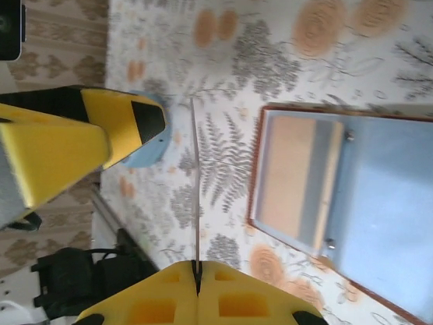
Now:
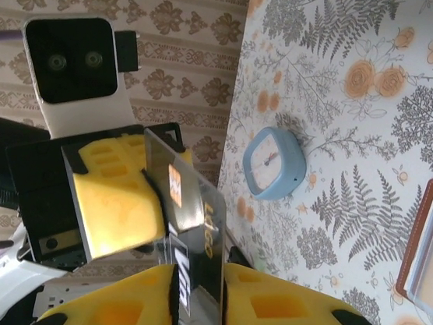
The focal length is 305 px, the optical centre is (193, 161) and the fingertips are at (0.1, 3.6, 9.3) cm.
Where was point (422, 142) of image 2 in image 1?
[254, 75]
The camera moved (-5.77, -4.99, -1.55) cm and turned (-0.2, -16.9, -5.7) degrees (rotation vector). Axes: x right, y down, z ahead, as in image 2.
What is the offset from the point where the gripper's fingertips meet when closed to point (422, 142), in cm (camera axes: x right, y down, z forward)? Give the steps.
Same point in image 1: (254, 75)
Lens distortion: small
With the camera's turn undone = (254, 75) rotated by (0.2, 16.9, 5.7) degrees = (366, 76)
Shift in y = 76 - 142 = -66 px
Pixels from centre = 76 - 161 = -85 px
Depth = (focal length * move down - pixels from centre * move ahead) / shift = (305 * (-4.99) - (-85) * (-1.55)) / (-66) = (-1521.95 - 131.75) / (-66) = -1653.7 / (-66) = 25.1 cm
Right of the camera: about 19.1 cm
Down from the camera: about -1.6 cm
Offset = (right, down, depth) - fingertips = (19.1, -1.6, 25.1) - (0.1, 3.6, 9.3) = (19.0, -5.2, 15.8) cm
Would the fingertips close on that exact spot? no
